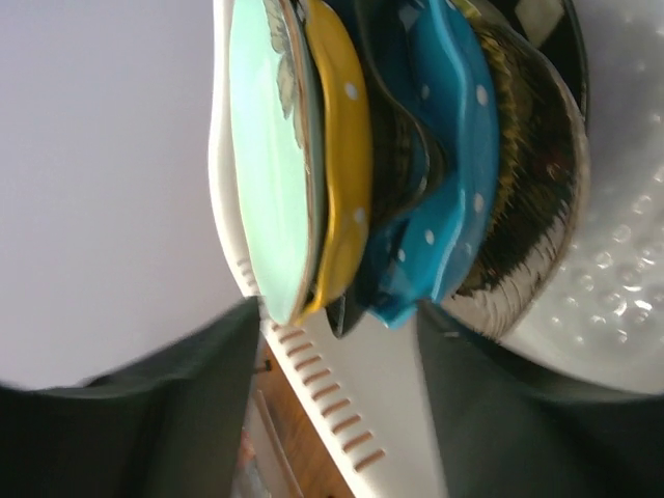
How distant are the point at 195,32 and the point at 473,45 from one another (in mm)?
285

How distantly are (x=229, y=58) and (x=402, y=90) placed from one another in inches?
5.95

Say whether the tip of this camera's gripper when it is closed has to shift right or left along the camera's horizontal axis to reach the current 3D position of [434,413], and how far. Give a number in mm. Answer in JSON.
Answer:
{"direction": "right", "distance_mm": 28}

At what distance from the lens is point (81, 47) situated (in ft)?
1.06

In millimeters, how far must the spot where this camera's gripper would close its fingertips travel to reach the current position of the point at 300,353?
124

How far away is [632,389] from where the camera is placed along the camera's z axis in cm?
22.6

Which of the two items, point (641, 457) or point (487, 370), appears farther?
point (487, 370)

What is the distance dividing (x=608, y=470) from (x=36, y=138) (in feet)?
1.47

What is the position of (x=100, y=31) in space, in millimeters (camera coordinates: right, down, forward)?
(-192, -179, 323)

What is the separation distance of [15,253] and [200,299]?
24.4 centimetres

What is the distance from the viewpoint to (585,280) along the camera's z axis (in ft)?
0.78

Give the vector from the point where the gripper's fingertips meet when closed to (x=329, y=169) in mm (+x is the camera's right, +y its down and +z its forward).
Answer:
(-3, -51, 7)

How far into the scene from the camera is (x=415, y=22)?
0.605ft

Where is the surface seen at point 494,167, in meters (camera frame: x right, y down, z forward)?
(0.065, -0.037, 0.170)

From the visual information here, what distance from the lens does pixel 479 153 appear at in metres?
0.16

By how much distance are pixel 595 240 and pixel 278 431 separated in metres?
0.66

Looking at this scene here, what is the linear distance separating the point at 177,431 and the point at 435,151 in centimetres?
12.0

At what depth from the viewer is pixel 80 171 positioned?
0.40 metres

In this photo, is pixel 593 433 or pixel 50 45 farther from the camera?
pixel 50 45

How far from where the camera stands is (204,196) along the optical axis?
1.596ft

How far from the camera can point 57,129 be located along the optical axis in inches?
14.10

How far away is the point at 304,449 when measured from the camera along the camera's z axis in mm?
693

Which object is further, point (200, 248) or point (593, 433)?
point (200, 248)

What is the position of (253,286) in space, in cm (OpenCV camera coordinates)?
(-6.4, 2.3, 30.3)

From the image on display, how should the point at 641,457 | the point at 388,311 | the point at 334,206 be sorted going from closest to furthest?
the point at 641,457, the point at 334,206, the point at 388,311

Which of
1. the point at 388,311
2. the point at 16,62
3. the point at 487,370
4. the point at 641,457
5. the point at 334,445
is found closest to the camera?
the point at 641,457

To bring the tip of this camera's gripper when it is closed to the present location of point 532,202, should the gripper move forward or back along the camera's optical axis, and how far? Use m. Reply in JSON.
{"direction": "forward", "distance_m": 0.037}
